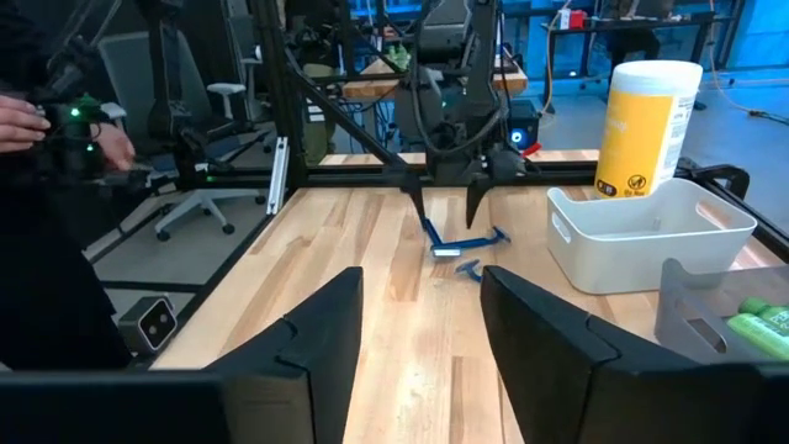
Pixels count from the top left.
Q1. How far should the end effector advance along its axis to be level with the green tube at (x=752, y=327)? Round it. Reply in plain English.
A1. Approximately 22 centimeters.

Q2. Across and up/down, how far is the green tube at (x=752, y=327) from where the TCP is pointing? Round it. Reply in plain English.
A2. Shift it 32 centimeters to the right and 17 centimeters down.

